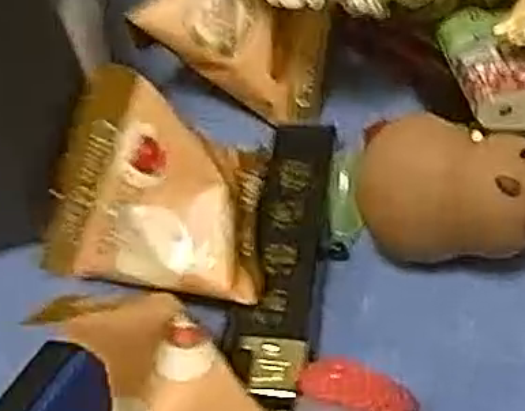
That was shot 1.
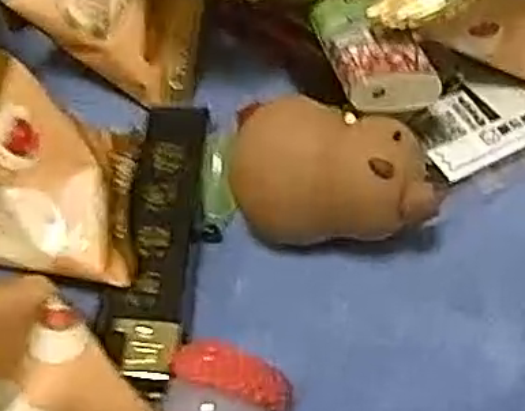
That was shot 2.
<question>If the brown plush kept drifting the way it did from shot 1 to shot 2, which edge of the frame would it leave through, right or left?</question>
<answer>left</answer>
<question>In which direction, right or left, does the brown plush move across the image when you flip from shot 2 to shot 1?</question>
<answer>right</answer>
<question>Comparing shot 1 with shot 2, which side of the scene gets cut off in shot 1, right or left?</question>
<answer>right</answer>
